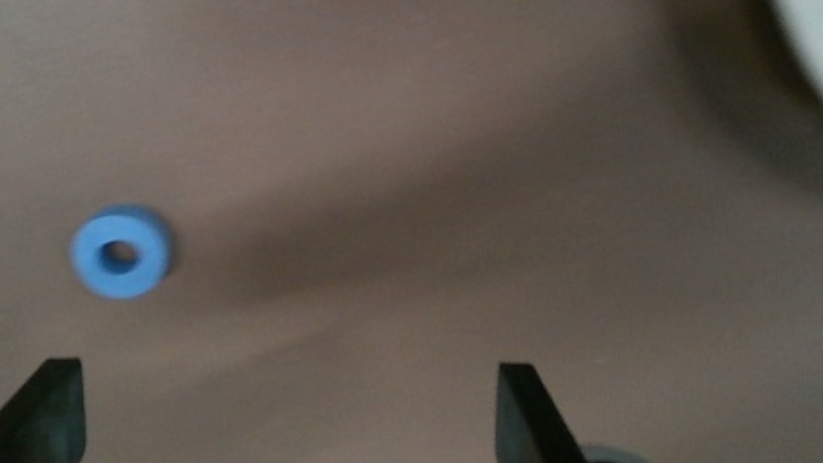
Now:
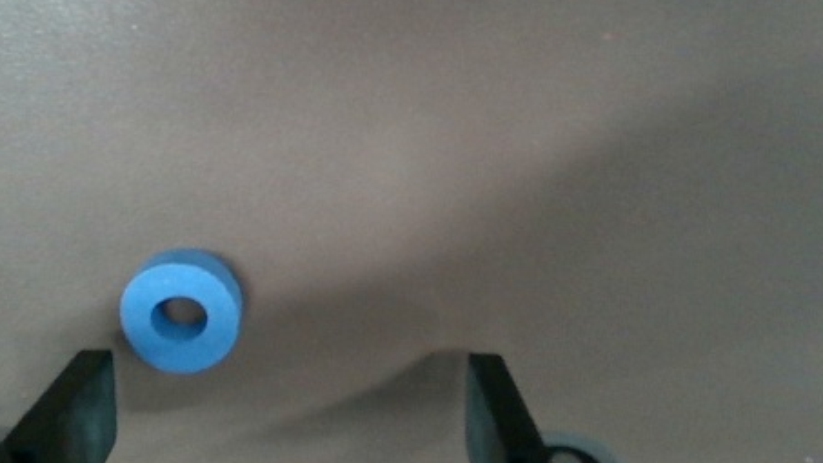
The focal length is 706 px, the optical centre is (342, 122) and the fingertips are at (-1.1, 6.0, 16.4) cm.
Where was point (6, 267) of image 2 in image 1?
out of view
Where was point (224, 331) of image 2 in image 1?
[155, 265]
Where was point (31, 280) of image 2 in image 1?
[4, 229]
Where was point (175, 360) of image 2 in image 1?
[113, 288]
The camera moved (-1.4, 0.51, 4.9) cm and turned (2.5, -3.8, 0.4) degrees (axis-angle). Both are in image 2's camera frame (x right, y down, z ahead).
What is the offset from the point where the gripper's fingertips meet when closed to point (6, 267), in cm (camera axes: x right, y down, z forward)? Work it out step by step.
In image 1: out of view, so can't triangulate
Estimated depth ≈ 15.0 cm
Right of the camera = (x - centre x) × depth / focal length = (6 - 342) × 15.0 / 706 = -7.1 cm
Down from the camera = (y - centre y) × depth / focal length = (267 - 122) × 15.0 / 706 = 3.1 cm
From the fingertips = (right, down, depth) - fingertips = (-7.1, 3.1, 15.0) - (-1.1, 6.0, 16.4) = (-6.0, -2.9, -1.4) cm
Between the fingers? no
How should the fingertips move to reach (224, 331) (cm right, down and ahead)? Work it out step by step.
In image 1: (155, 265)
Lens distortion: small
Without the rotation = (155, 265) rotated by (-2.5, 3.8, -0.4) degrees = (204, 296)
Disparity in y = 296 - 331 = -35 px
Pixels from centre = 296 - 122 = 174 px
Depth = (focal length × move down - pixels from centre × move ahead) / disparity = (706 × 0.51 - 174 × 4.9) / (-35) = (360.06 - 852.6) / (-35) = -492.54 / (-35) = 14.1 cm
Right of the camera = (x - centre x) × depth / focal length = (224 - 342) × 14.1 / 706 = -2.4 cm
Down from the camera = (y - centre y) × depth / focal length = (331 - 122) × 14.1 / 706 = 4.2 cm
From the fingertips = (right, down, depth) - fingertips = (-2.4, 4.2, 14.1) - (-1.1, 6.0, 16.4) = (-1.3, -1.8, -2.3) cm
Between the fingers? no
